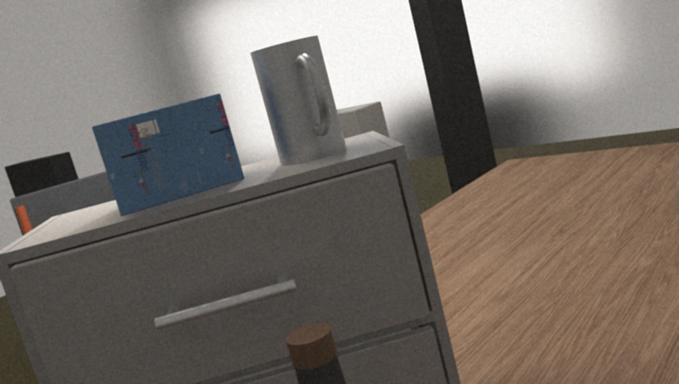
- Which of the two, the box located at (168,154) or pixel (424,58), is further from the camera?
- Pixel (424,58).
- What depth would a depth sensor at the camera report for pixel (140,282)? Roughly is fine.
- 21 inches.
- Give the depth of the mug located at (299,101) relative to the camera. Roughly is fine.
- 23 inches.
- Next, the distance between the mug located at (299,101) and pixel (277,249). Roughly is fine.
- 5 inches.
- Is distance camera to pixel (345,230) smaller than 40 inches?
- Yes.
